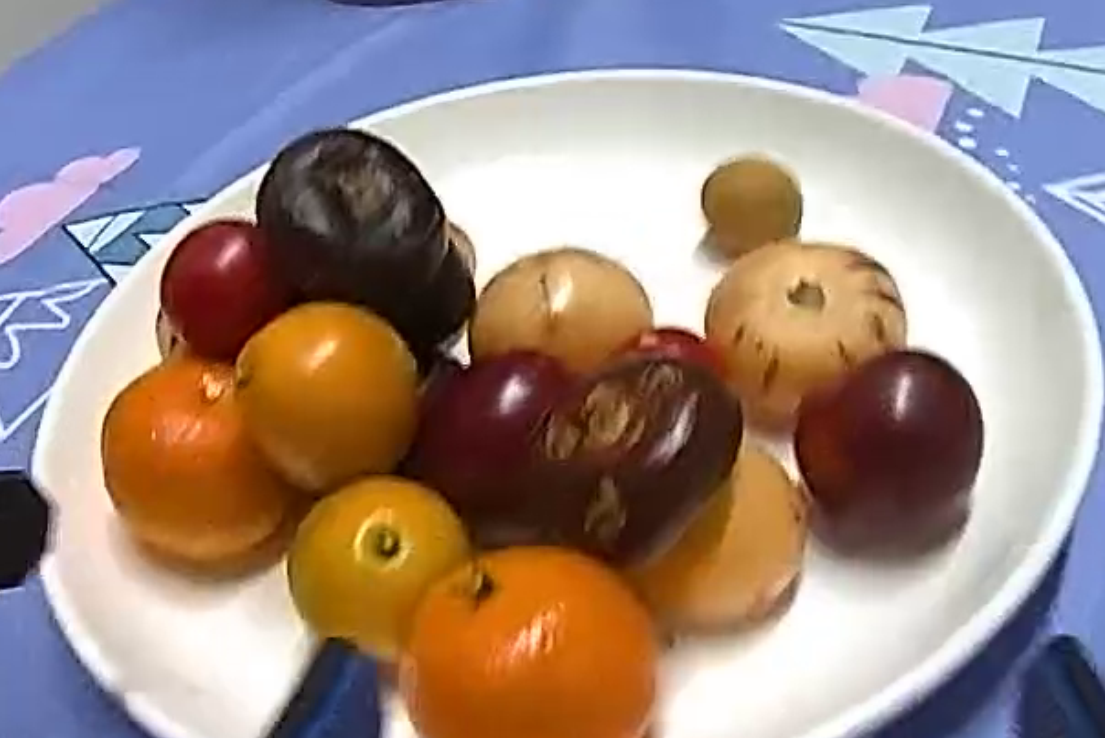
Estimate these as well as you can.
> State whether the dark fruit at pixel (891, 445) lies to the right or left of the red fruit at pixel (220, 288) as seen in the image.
right
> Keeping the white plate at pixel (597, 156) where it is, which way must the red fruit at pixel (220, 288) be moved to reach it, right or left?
right
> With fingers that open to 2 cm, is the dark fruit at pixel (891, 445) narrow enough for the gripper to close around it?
no
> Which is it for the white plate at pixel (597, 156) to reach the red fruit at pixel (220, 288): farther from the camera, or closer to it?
closer
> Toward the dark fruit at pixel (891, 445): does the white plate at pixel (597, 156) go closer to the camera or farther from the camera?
closer
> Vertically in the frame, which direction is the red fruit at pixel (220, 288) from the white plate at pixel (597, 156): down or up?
down
